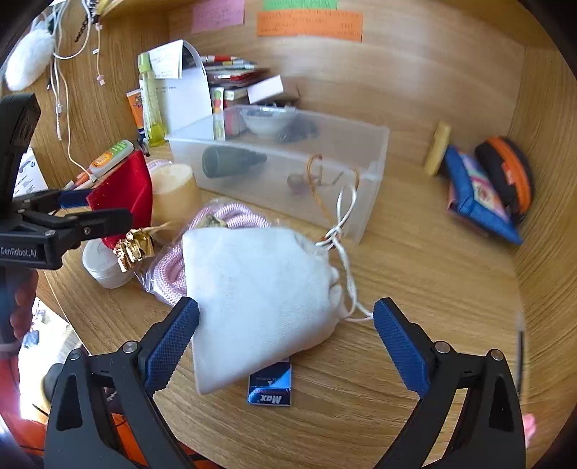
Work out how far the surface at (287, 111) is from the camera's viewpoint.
304 millimetres

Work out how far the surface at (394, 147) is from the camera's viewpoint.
373 millimetres

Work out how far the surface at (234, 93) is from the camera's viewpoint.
326 millimetres

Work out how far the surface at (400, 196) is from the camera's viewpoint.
281 millimetres

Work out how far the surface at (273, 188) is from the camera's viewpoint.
223 millimetres

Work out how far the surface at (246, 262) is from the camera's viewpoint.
126 millimetres

